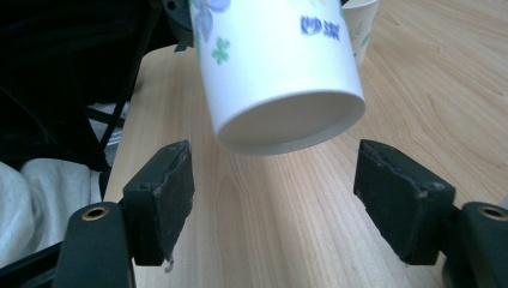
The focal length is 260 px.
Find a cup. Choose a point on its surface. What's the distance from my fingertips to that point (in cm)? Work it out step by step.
Where the fingertips would meet: at (274, 159), depth ≈ 11.2 cm
Cup: at (284, 94), depth ≈ 7.6 cm
Forward = object depth − fingertip depth = 7.6 − 11.2 = -3.6 cm
Right of the fingertips ≈ 0.0 cm
Down from the fingertips ≈ -2.1 cm
Distance = √(forward² + right² + down²) = √((-3.6)² + 0.0² + (-2.1)²) = 4.2 cm
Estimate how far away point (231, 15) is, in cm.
8.4
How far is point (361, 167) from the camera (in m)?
0.092
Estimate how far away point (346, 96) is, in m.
0.083
